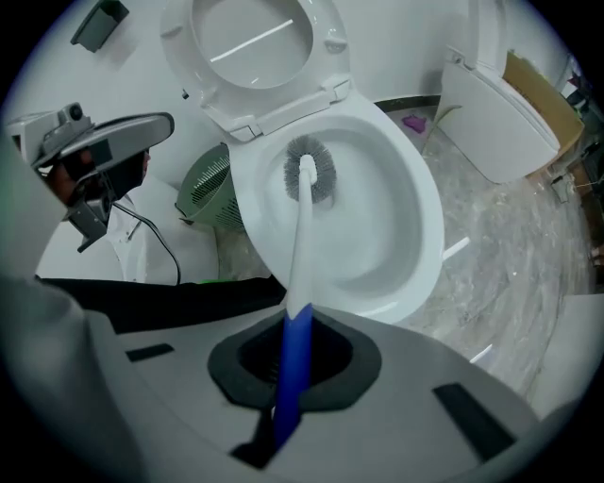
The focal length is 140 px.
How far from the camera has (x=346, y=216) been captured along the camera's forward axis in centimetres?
39.8

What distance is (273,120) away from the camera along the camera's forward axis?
267 millimetres

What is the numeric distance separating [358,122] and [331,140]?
4.20 inches

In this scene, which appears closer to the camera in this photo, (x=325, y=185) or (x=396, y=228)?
(x=325, y=185)

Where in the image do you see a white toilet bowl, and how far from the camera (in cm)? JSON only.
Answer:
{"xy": [414, 237], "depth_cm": 18.5}

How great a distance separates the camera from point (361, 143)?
11.68 inches

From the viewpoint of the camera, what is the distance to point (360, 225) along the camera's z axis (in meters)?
0.350

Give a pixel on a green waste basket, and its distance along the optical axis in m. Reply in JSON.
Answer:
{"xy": [210, 189], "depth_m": 0.703}

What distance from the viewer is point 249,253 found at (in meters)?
0.716

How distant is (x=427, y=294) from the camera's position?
0.144m

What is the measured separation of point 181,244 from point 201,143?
1.697 feet

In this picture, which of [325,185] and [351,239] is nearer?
[325,185]

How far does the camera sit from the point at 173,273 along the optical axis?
0.449 meters

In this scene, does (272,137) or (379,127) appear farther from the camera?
(272,137)

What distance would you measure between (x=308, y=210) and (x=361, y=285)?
0.587 feet

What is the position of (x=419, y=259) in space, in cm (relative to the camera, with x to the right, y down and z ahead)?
(16.0, 3.0, 16.0)

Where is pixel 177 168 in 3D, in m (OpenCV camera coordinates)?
(-0.703, -0.398, 0.616)

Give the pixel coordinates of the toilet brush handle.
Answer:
(293, 349)

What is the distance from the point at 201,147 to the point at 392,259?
3.054ft

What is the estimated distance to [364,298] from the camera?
0.569 feet
